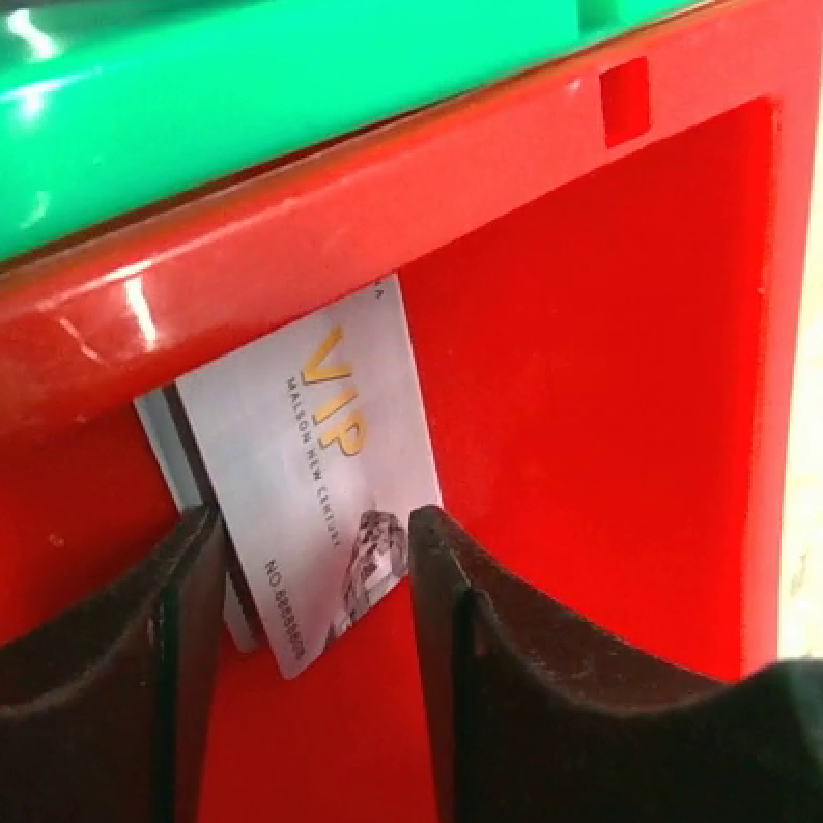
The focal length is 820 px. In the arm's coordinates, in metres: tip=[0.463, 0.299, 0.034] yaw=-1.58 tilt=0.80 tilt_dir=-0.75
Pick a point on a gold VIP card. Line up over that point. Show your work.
Gold VIP card: pixel (305, 432)
Where the gripper would land: (293, 506)
Error right in the picture ~ 0.003 m
Error up in the picture ~ 0.015 m
Picture right, in the arm's axes = (cos(yaw), sin(yaw)) = (cos(-1.58), sin(-1.58)) = (-0.009, -1.000)
Picture up, in the arm's axes = (-sin(yaw), cos(yaw)) = (1.000, -0.009)
Move = error right * picture right + error up * picture up = 0.003 * (-0.009, -1.000) + 0.015 * (1.000, -0.009) = (0.015, -0.003) m
New position = tip + move = (0.463, 0.299) + (0.015, -0.003) = (0.478, 0.296) m
Distance to move = sqrt(0.015**2 + (-0.003)**2) = 0.015 m
Lined up before the move (within 0.02 m)? 0.015 < 0.02, so yes
